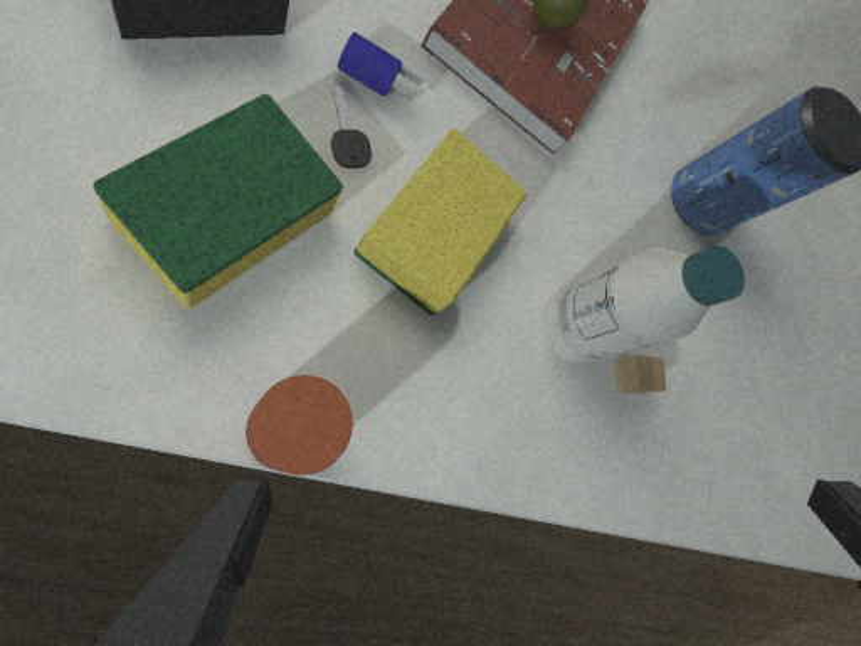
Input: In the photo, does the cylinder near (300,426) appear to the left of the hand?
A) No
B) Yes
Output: B) Yes
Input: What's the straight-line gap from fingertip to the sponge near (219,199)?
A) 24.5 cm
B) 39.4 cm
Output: A) 24.5 cm
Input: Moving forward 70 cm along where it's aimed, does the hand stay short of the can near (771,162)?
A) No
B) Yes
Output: A) No
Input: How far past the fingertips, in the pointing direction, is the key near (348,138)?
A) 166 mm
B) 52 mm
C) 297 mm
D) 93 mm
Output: C) 297 mm
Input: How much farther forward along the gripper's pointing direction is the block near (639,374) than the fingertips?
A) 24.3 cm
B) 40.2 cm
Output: A) 24.3 cm
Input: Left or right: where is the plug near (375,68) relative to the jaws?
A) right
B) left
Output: B) left
